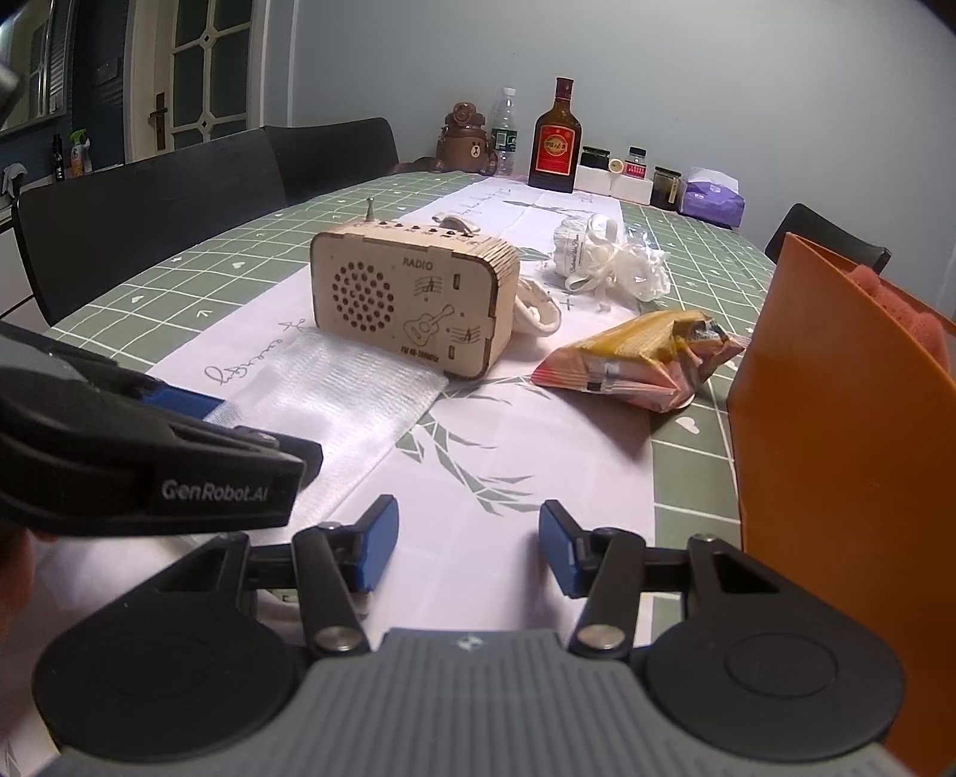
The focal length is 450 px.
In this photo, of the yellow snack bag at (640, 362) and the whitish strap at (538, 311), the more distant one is the whitish strap.
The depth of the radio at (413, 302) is 0.232 metres.
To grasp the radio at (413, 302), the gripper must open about 0.074 metres.
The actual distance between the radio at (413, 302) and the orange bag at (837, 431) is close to 0.205 metres.
